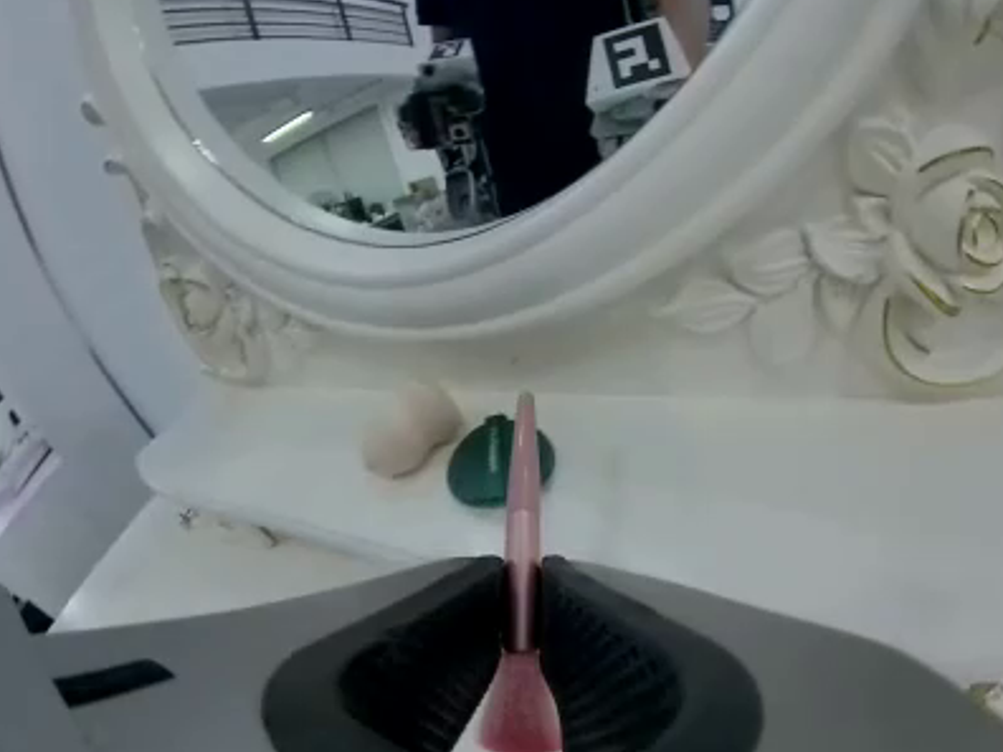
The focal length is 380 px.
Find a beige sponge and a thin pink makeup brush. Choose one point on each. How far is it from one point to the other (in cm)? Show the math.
Beige sponge: at (414, 426), depth ≈ 19.1 cm
Thin pink makeup brush: at (517, 489), depth ≈ 12.7 cm
Gap in the image plane ≈ 5.6 cm
Depth gap = 19.1 - 12.7 = 6.4 cm
Total distance = √(gap in the image plane² + depth gap²) = √(5.6² + 6.4²) = 8.5 cm
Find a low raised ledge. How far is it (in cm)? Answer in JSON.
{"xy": [847, 505], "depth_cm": 12.6}
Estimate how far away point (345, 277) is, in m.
0.204
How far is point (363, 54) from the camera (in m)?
3.067
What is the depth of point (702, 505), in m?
0.148
